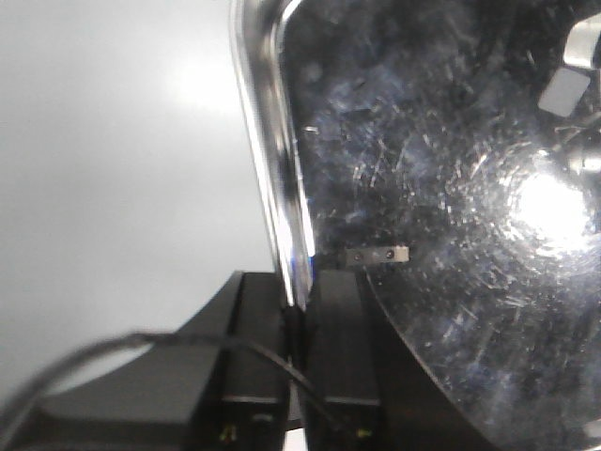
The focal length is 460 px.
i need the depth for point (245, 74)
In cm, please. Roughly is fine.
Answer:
It's 17 centimetres away.
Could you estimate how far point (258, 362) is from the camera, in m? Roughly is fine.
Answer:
About 0.09 metres from the camera.
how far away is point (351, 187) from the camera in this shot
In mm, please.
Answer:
Point (351, 187) sits about 168 millimetres away.
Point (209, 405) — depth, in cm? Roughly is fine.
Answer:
The camera is 7 centimetres from point (209, 405).
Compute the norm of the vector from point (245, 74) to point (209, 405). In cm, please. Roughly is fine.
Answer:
approx 13 centimetres
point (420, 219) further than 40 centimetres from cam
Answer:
No
